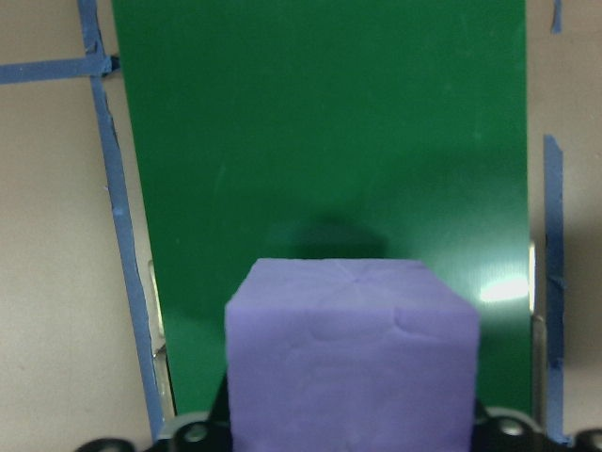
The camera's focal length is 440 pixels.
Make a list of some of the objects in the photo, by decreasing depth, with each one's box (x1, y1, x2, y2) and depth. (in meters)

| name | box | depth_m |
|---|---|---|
| blue tape | [544, 135, 565, 441] | 0.245 |
| blue tape | [78, 0, 163, 439] | 0.245 |
| blue tape | [0, 55, 113, 85] | 0.234 |
| blue tape | [551, 0, 562, 34] | 0.223 |
| green board | [114, 0, 531, 412] | 0.164 |

